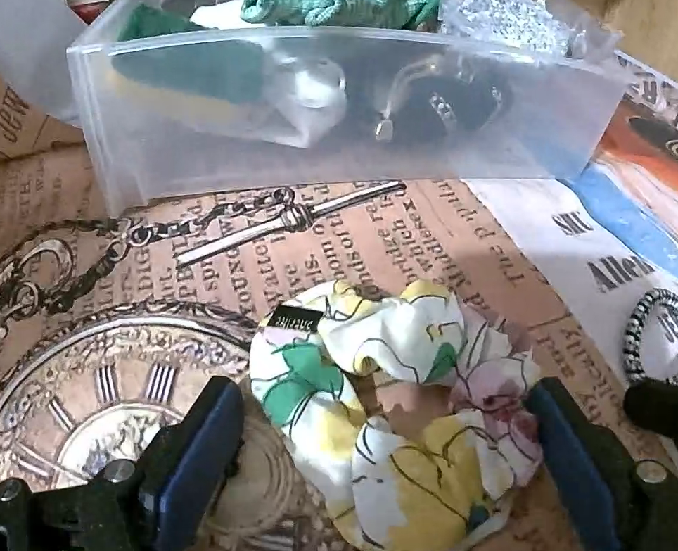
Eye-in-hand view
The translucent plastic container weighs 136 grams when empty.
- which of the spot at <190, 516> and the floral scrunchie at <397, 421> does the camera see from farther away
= floral scrunchie at <397, 421>
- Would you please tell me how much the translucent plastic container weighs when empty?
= It weighs 136 grams when empty.
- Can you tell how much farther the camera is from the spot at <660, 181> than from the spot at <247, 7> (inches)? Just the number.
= 4
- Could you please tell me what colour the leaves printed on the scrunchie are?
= The leaves printed on the scrunchie are green.
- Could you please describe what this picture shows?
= A floral scrunchie lies between two gripper jaws on a surface printed with text, a clock face and a chain, with a translucent plastic container of assorted items behind it.
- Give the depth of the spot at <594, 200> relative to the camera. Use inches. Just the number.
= 8
